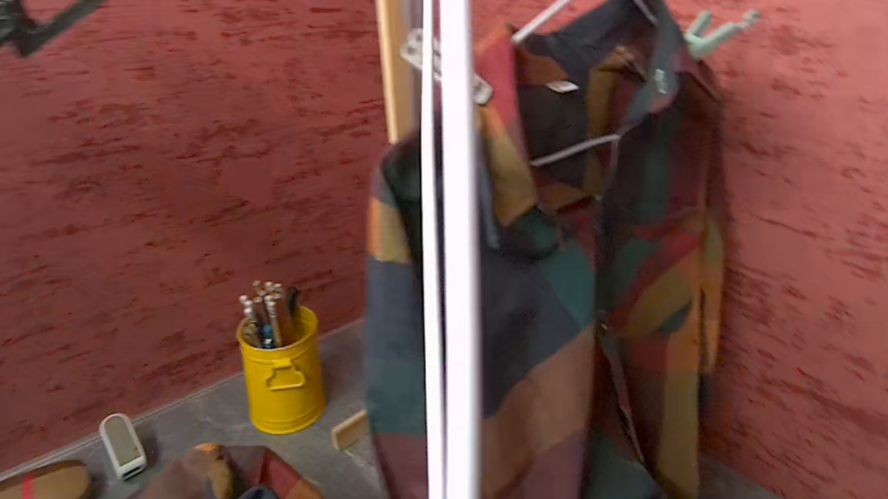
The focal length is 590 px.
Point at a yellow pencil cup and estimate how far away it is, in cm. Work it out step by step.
Location: (283, 374)
Edge pixels: (245, 379), (321, 365)
Apparent size = sqrt((321 - 245)^2 + (379 - 365)^2) = 77 px
Physical size ≈ 8.6 cm
Distance = focal length * physical size / apparent size = 590 * 8.6 / 77 = 65.9 cm
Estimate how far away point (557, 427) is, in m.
0.40
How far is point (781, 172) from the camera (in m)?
0.55
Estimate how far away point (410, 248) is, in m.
0.34
